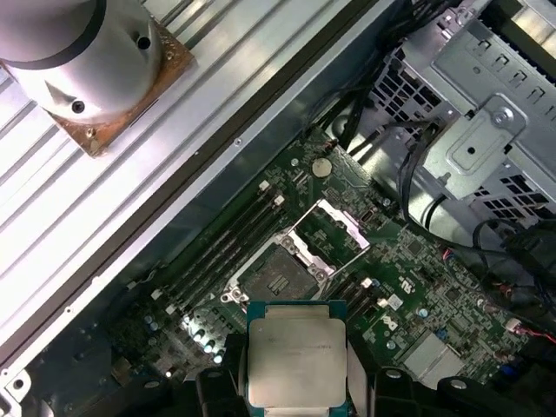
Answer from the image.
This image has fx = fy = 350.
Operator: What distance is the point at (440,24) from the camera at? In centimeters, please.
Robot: The picture puts the point at (440,24) at a depth of 27.3 cm.
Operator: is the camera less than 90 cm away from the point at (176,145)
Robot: Yes.
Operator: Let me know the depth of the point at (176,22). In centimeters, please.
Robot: The point at (176,22) sits 38.6 cm from the camera.
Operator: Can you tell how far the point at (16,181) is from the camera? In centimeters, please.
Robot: The camera depth at the point at (16,181) is 37.7 cm.
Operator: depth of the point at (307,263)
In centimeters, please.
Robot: The range from the camera to the point at (307,263) is 33.7 cm.
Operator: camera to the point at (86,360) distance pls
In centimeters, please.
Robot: Measured from the camera, the point at (86,360) is 26.2 cm away.
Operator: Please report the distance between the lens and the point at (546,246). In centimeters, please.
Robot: The point at (546,246) sits 26.8 cm from the camera.
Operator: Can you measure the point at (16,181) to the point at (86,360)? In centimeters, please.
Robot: The straight-line distance between the point at (16,181) and the point at (86,360) is 23.5 cm.
